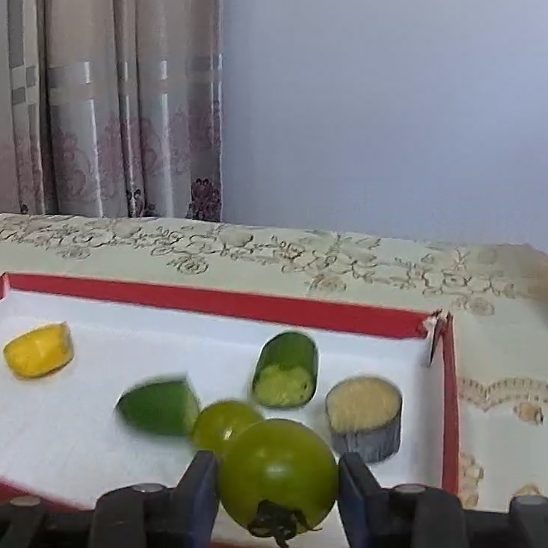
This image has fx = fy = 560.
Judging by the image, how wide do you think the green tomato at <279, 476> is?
0.03 meters
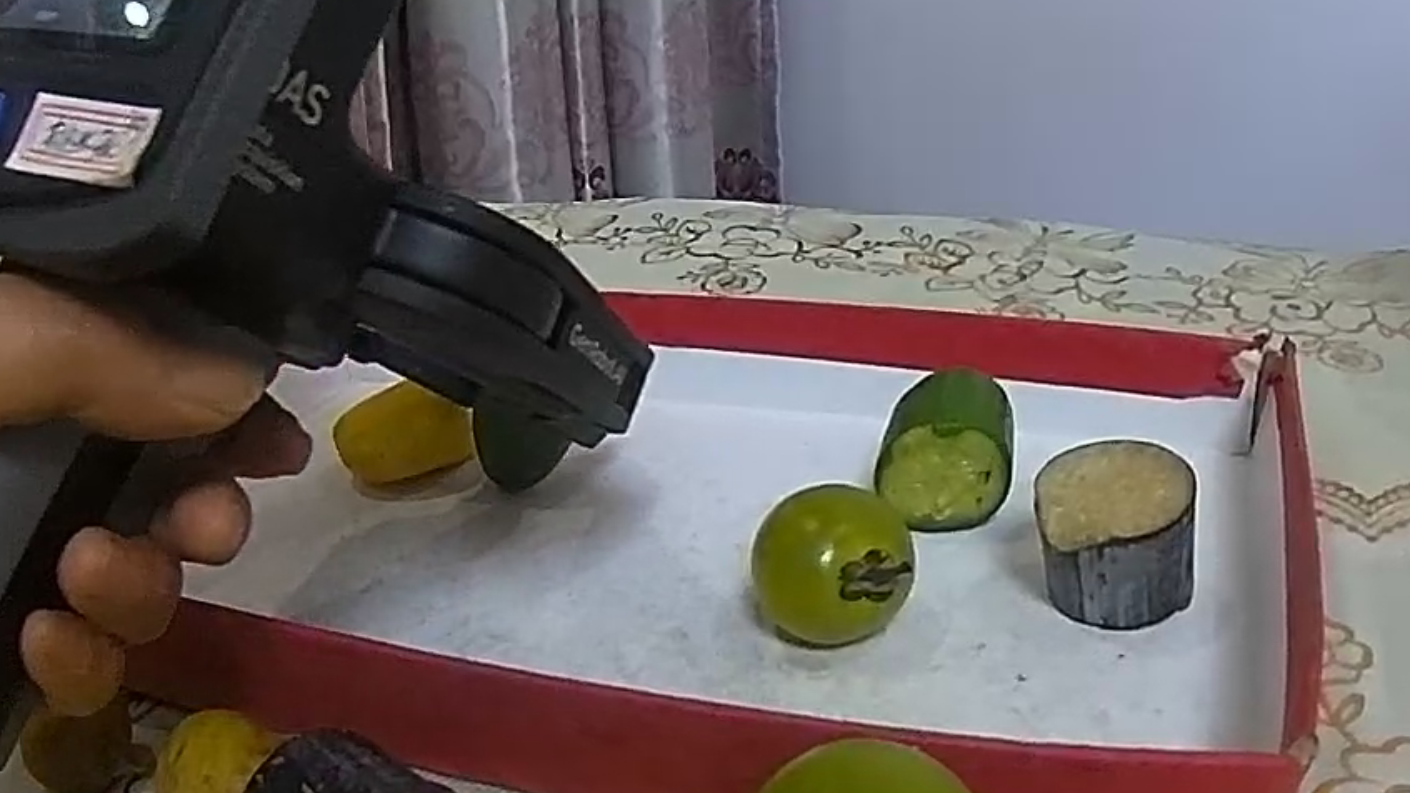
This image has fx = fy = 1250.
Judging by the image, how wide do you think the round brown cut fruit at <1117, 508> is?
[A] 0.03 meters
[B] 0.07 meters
A
